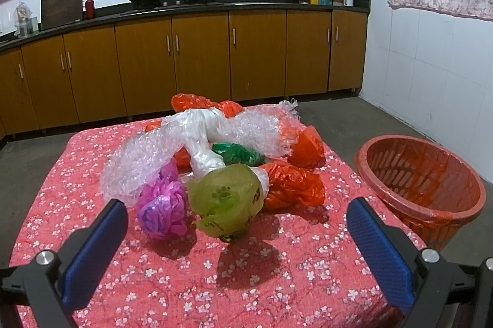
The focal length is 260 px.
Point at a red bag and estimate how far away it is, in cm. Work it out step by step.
Pixel: (294, 185)
Endpoints: (290, 164), (295, 207)
Size in pixels = √((295 - 290)² + (207 - 164)²) = 43 px
Actual size ≈ 5.7 cm
Depth = focal length · actual size / size in pixels = 260 · 5.7 / 43 = 34.5 cm
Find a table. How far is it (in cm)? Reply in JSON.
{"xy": [198, 312], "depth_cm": 21.1}
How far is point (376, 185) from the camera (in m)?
0.363
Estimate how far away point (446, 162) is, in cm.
45.1
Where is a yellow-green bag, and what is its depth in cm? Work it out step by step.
Pixel: (226, 198)
Endpoints: (195, 215), (264, 191)
Size in pixels = √((264 - 195)² + (215 - 191)²) = 73 px
Actual size ≈ 6.8 cm
Depth = focal length · actual size / size in pixels = 260 · 6.8 / 73 = 24.2 cm
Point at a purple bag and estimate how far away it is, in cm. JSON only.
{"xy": [161, 209], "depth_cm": 26.5}
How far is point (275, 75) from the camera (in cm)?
191.3
